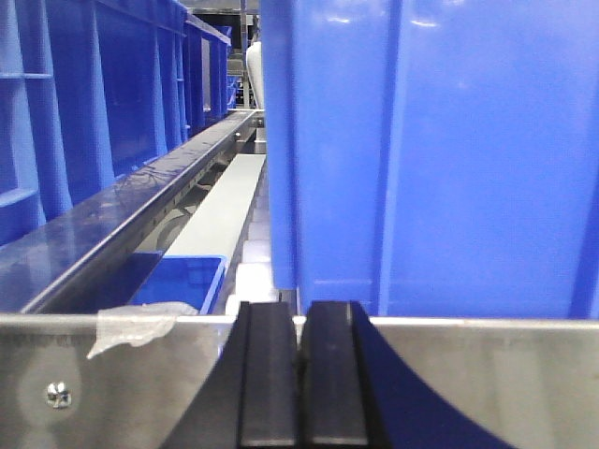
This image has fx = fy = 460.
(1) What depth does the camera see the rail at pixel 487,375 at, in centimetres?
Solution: 18.6 centimetres
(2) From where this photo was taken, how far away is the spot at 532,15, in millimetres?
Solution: 156 millimetres
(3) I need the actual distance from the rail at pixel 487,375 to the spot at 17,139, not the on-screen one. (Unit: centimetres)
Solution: 23.6 centimetres
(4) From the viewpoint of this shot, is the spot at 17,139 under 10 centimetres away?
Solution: no
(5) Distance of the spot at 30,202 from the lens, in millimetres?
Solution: 232 millimetres
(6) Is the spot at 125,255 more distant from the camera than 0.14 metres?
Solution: yes
